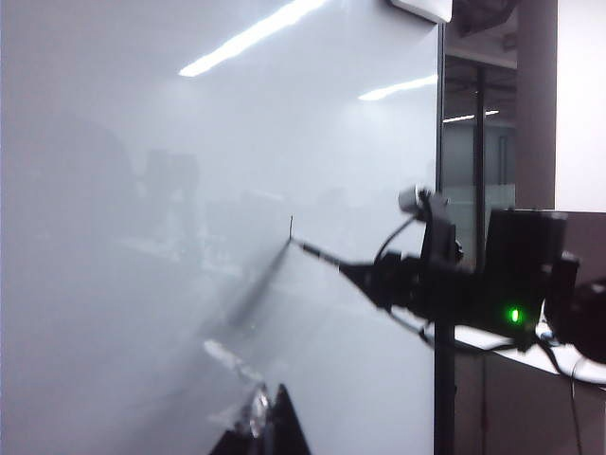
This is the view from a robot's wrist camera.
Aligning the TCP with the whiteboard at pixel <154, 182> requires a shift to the left.
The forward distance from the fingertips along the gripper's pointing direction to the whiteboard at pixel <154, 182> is 0.346 metres.
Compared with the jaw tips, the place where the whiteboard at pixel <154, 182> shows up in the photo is higher.
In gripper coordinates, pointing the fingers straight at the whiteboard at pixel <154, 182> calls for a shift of 0.155 metres left and 0.095 metres down.
